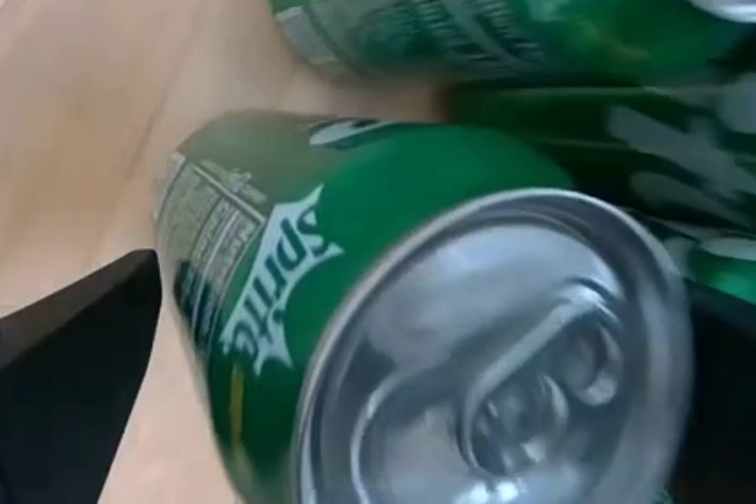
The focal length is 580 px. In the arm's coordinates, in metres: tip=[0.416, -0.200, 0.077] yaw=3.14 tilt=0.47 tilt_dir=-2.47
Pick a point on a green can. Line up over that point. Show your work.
Green can: pixel (451, 291)
Spot straight below the gripper: (355, 283)
Gap right in the image ~ -0.008 m (measured parallel to the ground, though from here the point appears right of the landing spot)
Gap up in the image ~ 0.010 m
Image right, in the arm's axes = (cos(yaw), sin(yaw)) = (cos(3.14), sin(3.14)) = (-1.000, 0.002)
Image up, in the arm's axes = (-sin(yaw), cos(yaw)) = (-0.002, -1.000)
Move = gap right * image right + gap up * image up = -0.008 * (-1.000, 0.002) + 0.010 * (-0.002, -1.000) = (0.008, -0.010) m
New position = tip + move = (0.416, -0.200) + (0.008, -0.010) = (0.424, -0.210) m
Distance to move = sqrt(0.008**2 + (-0.010)**2) = 0.013 m
Lined up before the move (within 0.02 m)? 0.013 < 0.02, so yes
